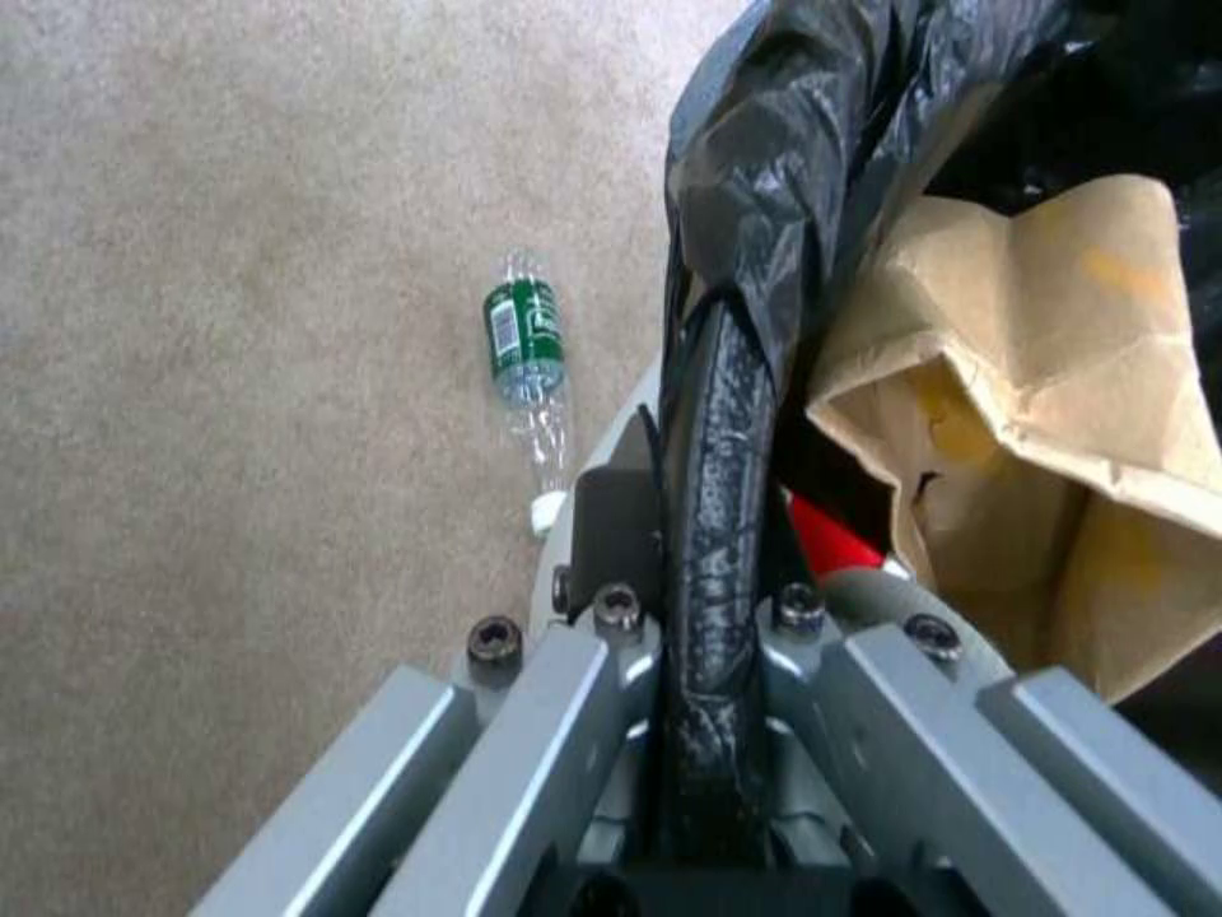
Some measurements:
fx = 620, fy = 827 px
Operator: Give an estimate of the distance between the brown paper bag seen at (x=1007, y=364) and the green label seen at (x=519, y=310). Measure in inches.
Robot: 15.7 in
Operator: camera to the brown paper bag seen at (x=1007, y=364) distance pls
Measure in inches.
Robot: 5.0 in
Operator: Wider than 5 in? I mean the green label seen at (x=519, y=310).
Robot: No
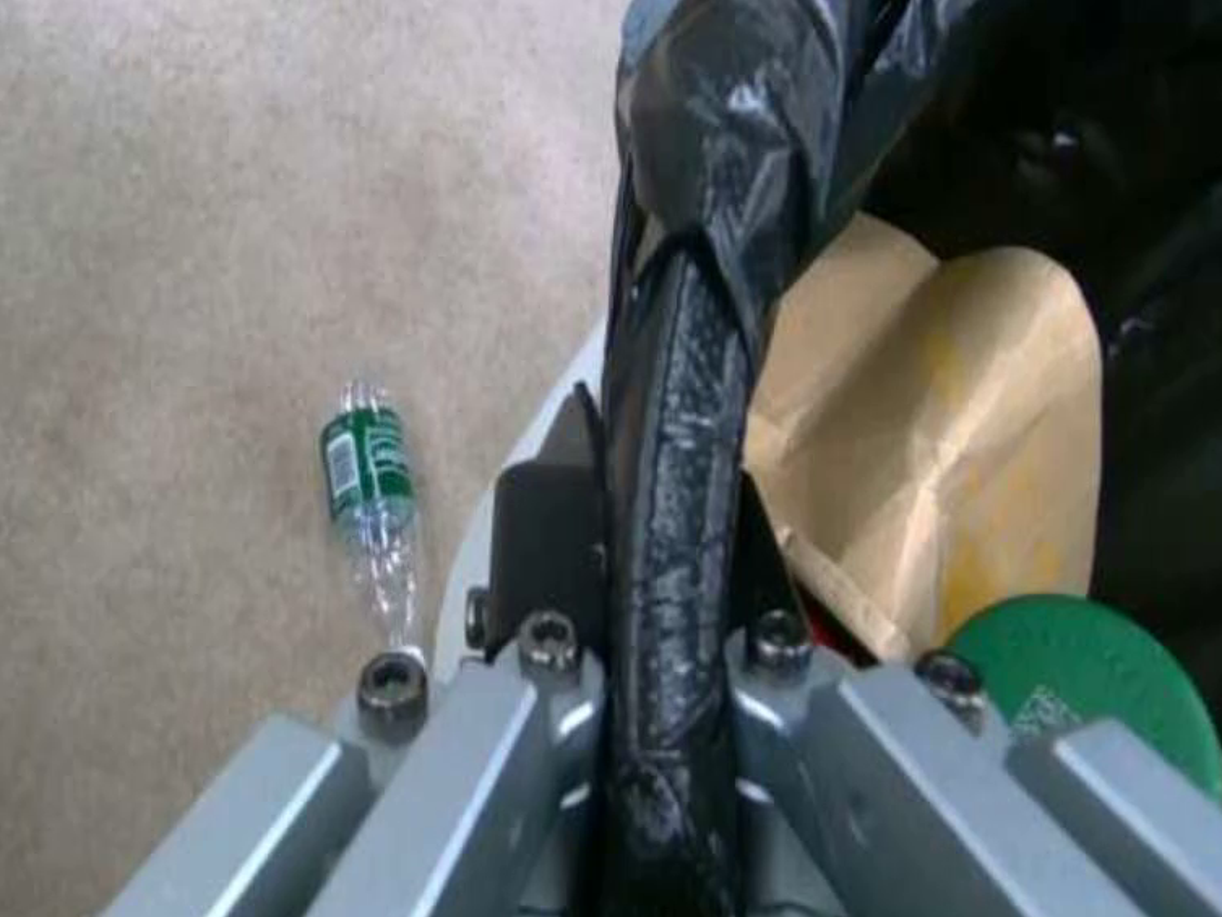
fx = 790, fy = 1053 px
Operator: Give an estimate of the distance between the green label seen at (x=364, y=440) and the green cap seen at (x=1062, y=664). Measure in inches.
Robot: 18.9 in
Operator: camera to the green cap seen at (x=1062, y=664) distance pls
Measure in inches.
Robot: 4.8 in
